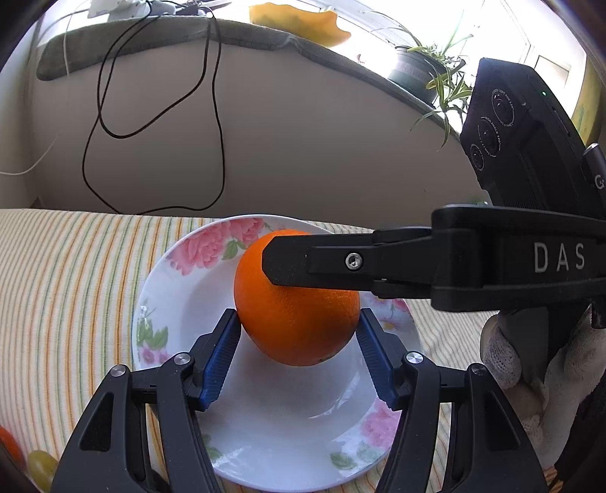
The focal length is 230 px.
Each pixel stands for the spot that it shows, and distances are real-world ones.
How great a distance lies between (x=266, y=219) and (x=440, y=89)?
0.348 meters

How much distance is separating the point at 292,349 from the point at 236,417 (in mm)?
49

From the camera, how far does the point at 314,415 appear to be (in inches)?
4.35

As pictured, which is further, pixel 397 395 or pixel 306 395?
pixel 306 395

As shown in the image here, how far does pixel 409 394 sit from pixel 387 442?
0.212 ft

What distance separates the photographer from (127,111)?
22.6 centimetres

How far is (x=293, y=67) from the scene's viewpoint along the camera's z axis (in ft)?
0.853

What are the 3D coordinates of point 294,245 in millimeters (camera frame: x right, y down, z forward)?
(-1, -2, 84)

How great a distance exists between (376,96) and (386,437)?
0.443 metres

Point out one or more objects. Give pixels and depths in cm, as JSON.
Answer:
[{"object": "orange", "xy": [297, 307], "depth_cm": 9.3}]

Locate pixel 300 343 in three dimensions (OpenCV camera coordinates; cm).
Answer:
(0.1, 3.9, 9.5)

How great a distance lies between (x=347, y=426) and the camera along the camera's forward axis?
0.338ft

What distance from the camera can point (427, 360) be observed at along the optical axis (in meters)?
0.070

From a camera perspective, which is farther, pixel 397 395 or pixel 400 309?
pixel 400 309

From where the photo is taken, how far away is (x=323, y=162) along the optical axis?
406 mm

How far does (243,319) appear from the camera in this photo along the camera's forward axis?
0.106 meters

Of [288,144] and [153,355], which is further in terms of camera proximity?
[288,144]

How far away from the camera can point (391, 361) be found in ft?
0.244
